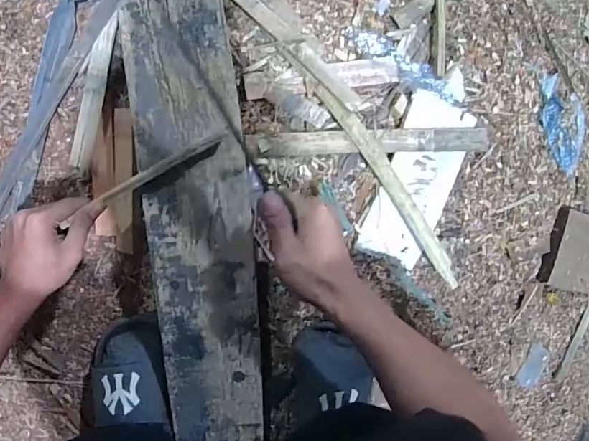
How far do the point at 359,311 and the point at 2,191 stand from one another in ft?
1.476

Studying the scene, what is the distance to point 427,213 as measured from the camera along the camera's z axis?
1.719 ft

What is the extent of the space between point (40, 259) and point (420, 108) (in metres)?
0.445

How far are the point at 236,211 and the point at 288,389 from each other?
0.255 metres

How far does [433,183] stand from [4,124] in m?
0.545

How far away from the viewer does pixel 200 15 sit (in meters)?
0.418

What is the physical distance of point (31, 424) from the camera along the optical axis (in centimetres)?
56.9

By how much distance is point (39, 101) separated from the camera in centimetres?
44.5

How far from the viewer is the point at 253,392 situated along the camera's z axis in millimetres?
506

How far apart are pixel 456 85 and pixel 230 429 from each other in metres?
0.497

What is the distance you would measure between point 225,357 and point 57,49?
1.359 feet

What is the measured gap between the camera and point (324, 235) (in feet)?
1.324

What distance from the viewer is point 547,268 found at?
0.533 meters

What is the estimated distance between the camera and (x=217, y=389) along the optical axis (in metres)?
0.500

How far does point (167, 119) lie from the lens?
43.2 cm

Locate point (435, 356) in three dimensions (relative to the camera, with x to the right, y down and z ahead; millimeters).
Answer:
(140, 125, 392)

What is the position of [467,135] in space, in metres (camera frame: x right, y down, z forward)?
(0.208, -0.093, 0.484)

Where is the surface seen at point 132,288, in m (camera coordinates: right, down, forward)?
(-0.206, 0.090, 0.537)
